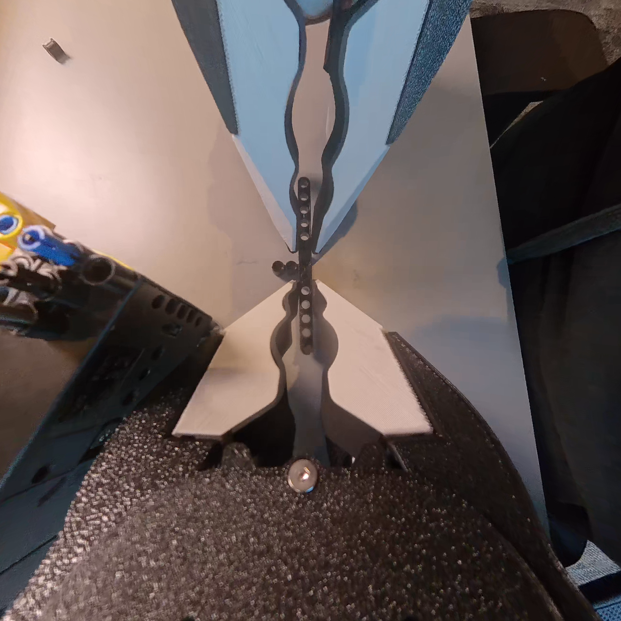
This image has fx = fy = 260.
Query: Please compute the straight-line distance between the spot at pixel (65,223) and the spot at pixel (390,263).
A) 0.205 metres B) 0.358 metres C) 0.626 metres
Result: A
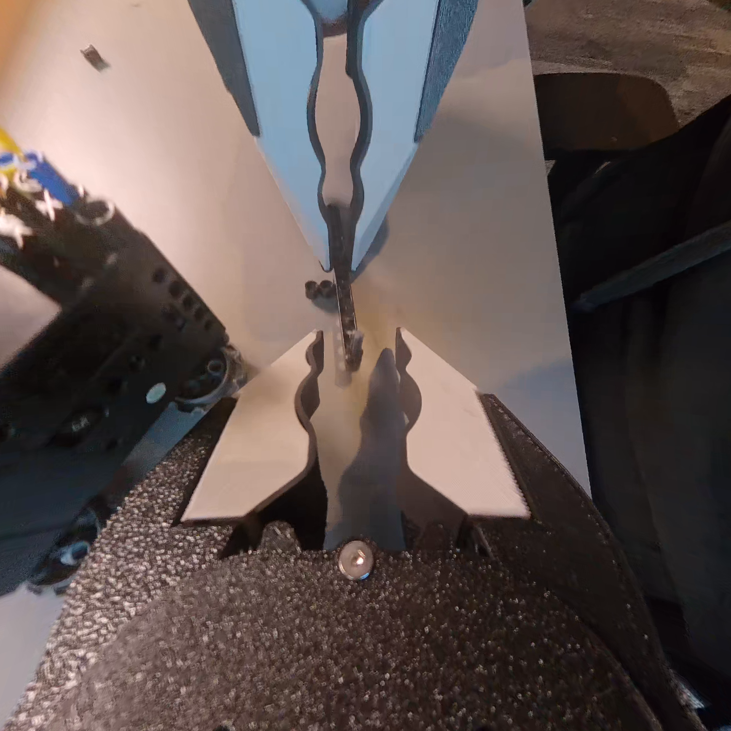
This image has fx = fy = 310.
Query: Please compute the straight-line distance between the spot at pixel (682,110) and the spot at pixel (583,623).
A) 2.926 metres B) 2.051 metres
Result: B
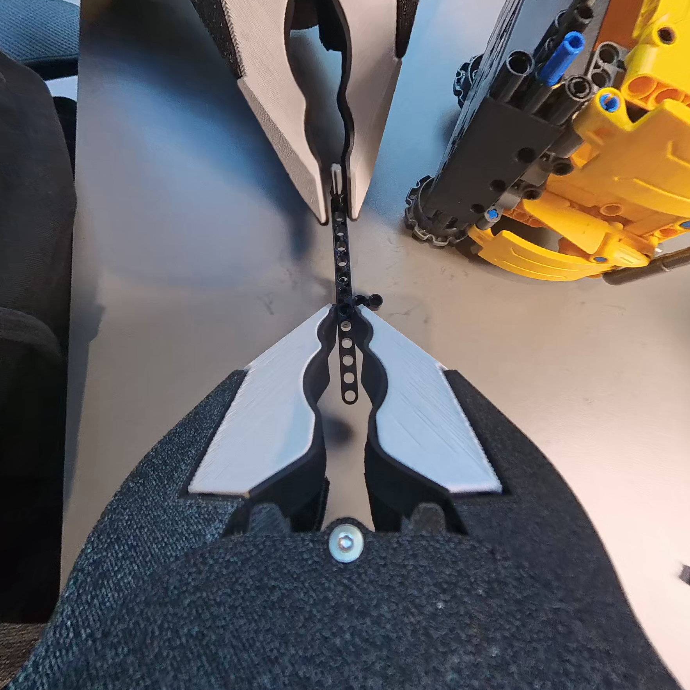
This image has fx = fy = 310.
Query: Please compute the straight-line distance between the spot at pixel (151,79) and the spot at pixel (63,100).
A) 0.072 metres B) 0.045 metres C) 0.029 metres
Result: A
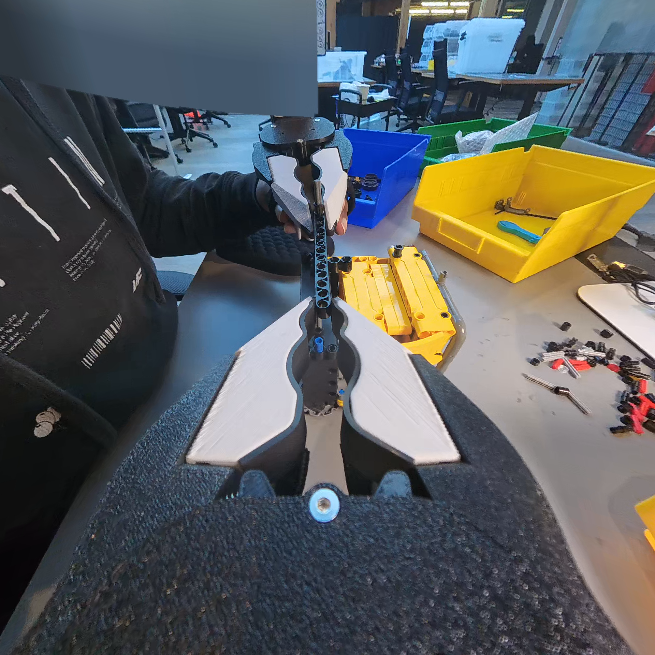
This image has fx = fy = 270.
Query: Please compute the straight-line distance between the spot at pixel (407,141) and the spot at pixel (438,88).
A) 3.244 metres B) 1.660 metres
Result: A
